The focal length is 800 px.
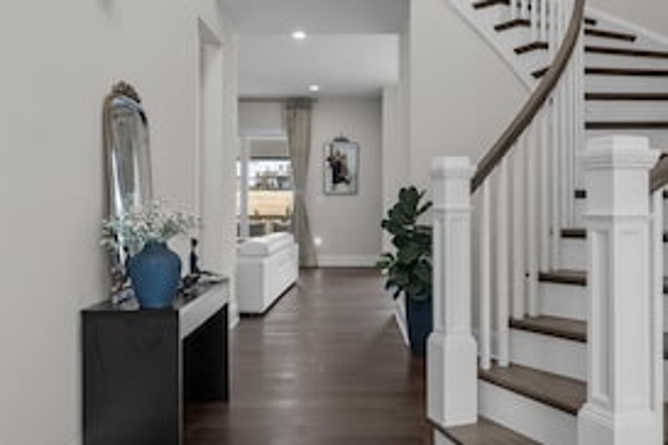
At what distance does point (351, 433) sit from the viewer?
3624mm

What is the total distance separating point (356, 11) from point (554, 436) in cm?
409

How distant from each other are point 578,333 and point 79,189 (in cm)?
192

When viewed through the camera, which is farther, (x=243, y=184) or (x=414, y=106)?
(x=243, y=184)

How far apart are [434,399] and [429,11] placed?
330 cm

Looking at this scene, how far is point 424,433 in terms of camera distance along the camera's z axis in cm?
361

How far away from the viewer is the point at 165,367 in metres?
2.97

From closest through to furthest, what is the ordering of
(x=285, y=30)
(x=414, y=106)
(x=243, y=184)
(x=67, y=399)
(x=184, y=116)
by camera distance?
(x=67, y=399)
(x=184, y=116)
(x=414, y=106)
(x=285, y=30)
(x=243, y=184)

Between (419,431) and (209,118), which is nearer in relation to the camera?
(419,431)

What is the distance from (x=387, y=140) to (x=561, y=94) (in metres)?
6.12

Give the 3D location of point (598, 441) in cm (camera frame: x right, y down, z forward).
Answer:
(68, 56, 207)

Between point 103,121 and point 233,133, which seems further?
point 233,133

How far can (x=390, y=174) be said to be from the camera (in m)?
8.70

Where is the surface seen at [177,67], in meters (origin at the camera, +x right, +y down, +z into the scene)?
(-0.86, -0.86, 4.42)

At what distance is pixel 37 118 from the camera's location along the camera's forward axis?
2599mm

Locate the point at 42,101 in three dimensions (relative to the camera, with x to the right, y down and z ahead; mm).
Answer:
(-946, -398, 2634)

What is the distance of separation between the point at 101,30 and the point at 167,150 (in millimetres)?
1122

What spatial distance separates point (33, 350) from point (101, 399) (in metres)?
0.48

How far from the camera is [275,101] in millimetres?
12978

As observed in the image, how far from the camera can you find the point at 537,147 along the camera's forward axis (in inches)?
136

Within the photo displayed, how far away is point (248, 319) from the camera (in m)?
7.04

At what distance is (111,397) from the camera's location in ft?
9.76

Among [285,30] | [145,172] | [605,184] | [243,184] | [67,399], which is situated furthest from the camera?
[243,184]
